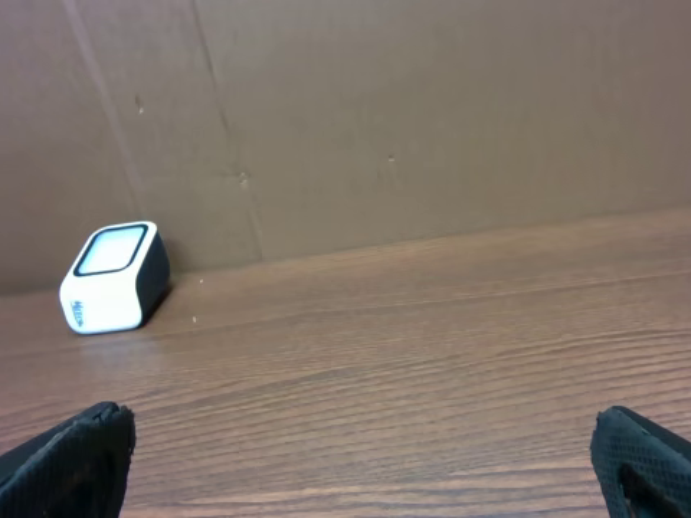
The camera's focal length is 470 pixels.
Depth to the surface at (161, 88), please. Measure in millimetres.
Looks like 564 mm.

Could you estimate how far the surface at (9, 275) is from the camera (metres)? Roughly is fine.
Roughly 0.70 m from the viewpoint.

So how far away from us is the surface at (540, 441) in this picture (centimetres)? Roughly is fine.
Roughly 30 cm from the viewpoint.

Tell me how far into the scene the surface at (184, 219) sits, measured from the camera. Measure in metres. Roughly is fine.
Roughly 0.64 m from the viewpoint.

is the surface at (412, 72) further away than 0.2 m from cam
Yes

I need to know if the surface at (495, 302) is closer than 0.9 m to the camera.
Yes

